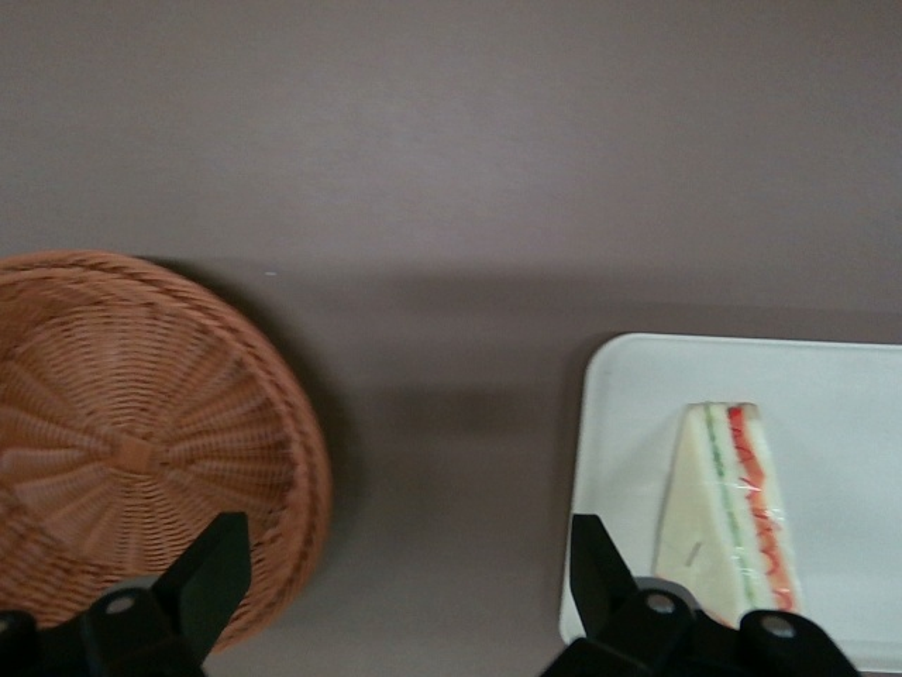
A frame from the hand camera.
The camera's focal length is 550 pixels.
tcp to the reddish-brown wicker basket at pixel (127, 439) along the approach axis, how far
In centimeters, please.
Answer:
~22.3cm.
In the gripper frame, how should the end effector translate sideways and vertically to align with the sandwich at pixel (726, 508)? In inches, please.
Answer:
Right 7.3in, then down 3.2in.
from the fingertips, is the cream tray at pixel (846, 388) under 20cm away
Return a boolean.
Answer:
False
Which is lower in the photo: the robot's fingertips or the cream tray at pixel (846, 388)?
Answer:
The robot's fingertips.
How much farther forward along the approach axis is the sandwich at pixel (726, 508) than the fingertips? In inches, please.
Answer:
~6.8in.
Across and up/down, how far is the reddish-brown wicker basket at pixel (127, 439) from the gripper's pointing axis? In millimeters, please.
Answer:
Left 222mm, then down 52mm.
